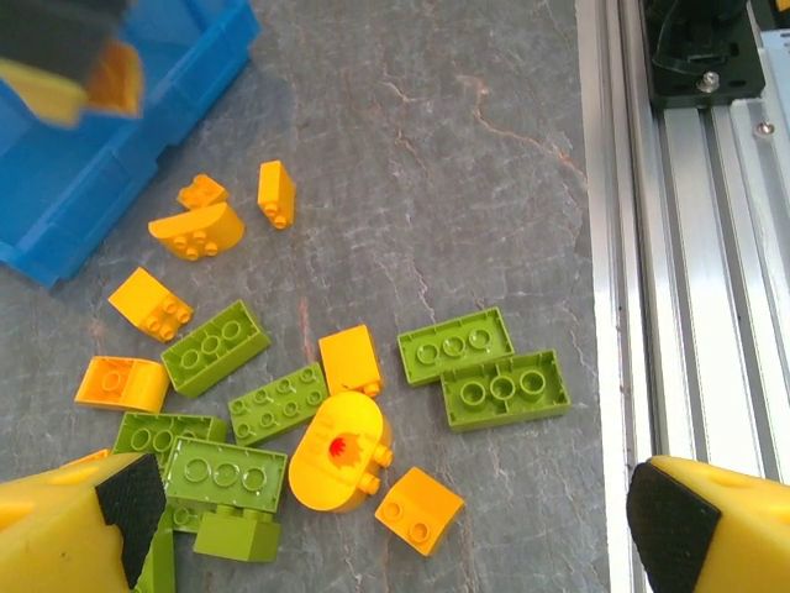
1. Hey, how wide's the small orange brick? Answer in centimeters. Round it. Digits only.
3
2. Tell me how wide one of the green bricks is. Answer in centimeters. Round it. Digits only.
4
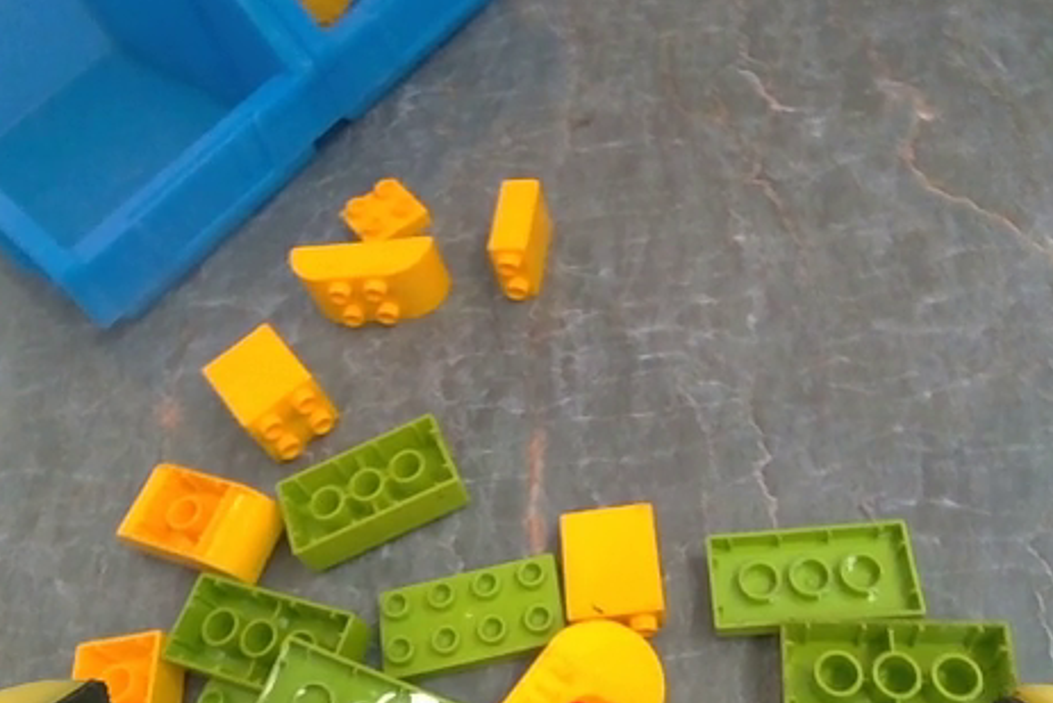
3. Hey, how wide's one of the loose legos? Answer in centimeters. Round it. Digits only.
3
